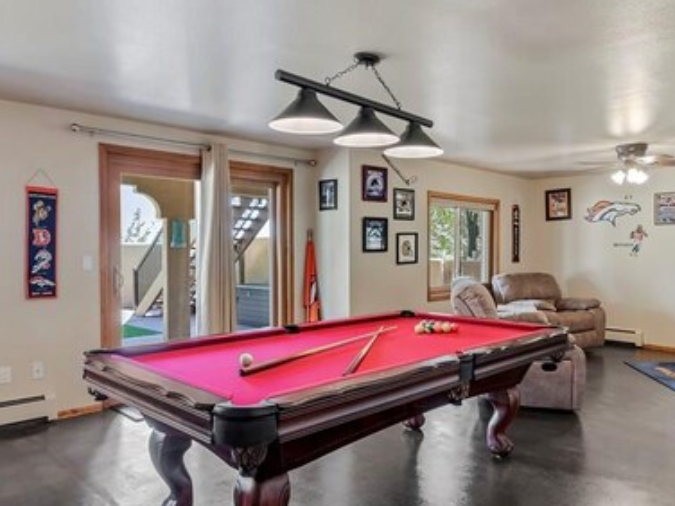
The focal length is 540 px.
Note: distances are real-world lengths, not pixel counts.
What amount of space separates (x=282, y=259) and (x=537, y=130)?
9.40 feet

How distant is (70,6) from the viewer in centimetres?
241

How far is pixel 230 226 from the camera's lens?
508 centimetres

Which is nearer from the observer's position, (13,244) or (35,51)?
(35,51)

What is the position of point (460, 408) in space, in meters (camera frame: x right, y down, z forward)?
(1.02, 1.27, 4.45)

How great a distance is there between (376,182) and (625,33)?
354 centimetres

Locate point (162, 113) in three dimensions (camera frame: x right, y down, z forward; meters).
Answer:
(-1.38, -1.11, 4.40)

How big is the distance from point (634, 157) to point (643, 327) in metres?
2.91

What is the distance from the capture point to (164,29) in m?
2.65

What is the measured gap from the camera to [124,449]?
12.3 feet

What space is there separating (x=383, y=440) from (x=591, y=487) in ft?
4.44

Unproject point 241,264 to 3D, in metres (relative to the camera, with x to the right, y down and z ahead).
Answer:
(-1.04, 0.12, 6.07)

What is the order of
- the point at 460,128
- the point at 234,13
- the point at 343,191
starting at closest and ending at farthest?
the point at 234,13, the point at 460,128, the point at 343,191

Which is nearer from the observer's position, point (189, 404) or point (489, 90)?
point (189, 404)

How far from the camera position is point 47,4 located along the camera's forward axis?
94.5 inches

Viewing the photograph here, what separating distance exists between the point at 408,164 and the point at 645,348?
3971 mm

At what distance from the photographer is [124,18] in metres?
2.54

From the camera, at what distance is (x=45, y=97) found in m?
3.99

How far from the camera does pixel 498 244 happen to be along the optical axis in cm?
769

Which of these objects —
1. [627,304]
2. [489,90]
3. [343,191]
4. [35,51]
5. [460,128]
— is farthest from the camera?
[627,304]

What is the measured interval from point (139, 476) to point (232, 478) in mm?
558

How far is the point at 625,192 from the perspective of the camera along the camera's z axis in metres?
7.15

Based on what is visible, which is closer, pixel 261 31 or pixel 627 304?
pixel 261 31
